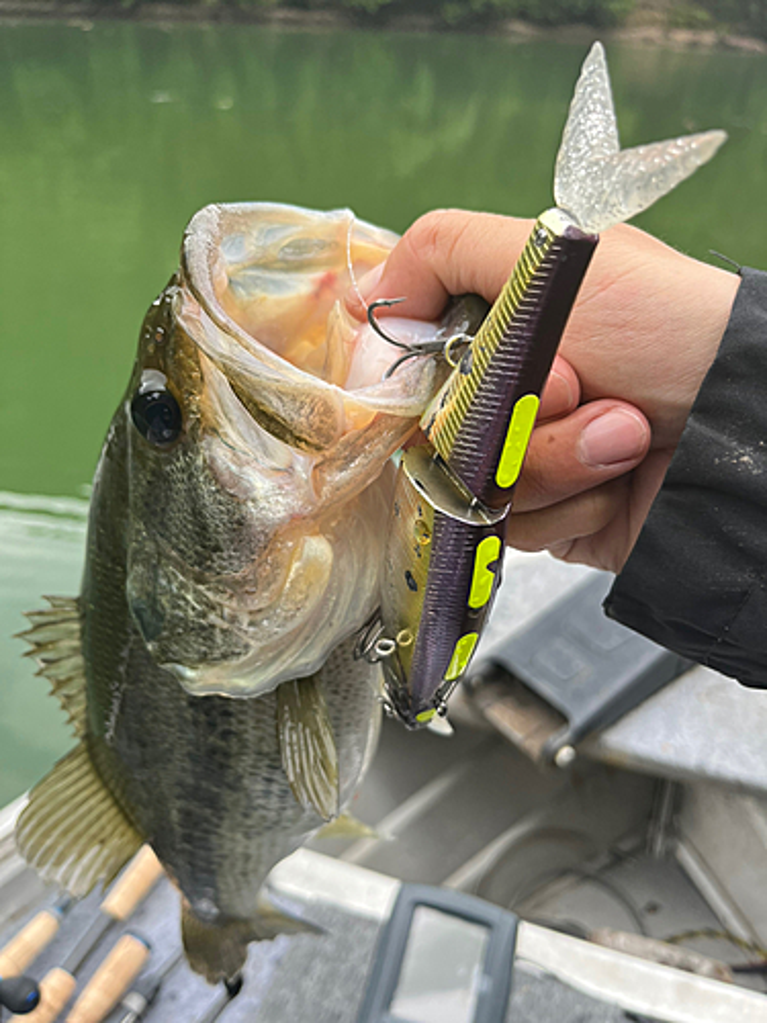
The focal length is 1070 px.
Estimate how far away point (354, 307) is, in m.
0.35
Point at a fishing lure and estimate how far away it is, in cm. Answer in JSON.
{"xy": [502, 406], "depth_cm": 26.4}
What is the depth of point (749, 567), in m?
0.34
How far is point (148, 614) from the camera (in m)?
0.35
